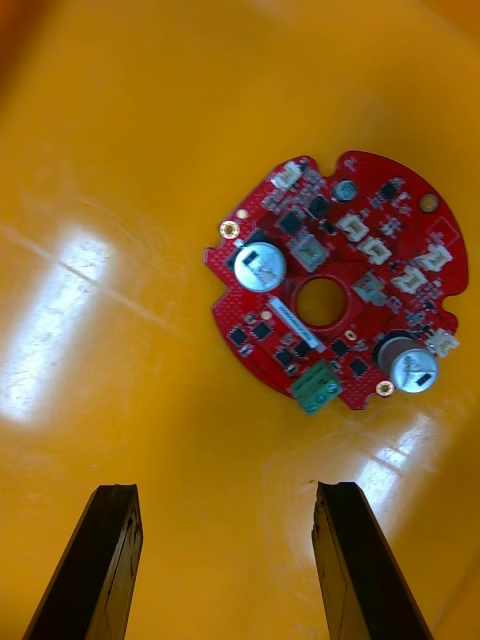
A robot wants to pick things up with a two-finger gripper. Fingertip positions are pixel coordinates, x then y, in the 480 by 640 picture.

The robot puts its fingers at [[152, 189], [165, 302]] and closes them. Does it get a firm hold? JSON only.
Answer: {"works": false, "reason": "misses"}

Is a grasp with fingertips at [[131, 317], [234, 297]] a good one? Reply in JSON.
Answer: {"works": false, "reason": "misses"}

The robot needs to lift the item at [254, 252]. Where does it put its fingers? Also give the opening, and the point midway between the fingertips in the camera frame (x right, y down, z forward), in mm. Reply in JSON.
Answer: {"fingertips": [[204, 273], [312, 250]], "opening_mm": 38, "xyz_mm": [9, -17, 136]}

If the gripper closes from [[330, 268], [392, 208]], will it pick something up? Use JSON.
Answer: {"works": true}

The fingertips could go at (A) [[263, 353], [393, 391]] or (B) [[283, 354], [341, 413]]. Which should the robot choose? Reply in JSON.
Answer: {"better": "B", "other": "blocked"}

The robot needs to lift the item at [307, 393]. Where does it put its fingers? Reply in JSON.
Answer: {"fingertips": [[286, 355], [341, 411]]}

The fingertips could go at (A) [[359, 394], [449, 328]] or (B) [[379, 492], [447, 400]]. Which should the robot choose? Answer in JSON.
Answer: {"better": "A", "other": "misses"}

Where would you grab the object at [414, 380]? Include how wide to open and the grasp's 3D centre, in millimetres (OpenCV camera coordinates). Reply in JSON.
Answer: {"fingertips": [[362, 394], [442, 320]], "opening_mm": 39, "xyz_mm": [62, 18, 142]}

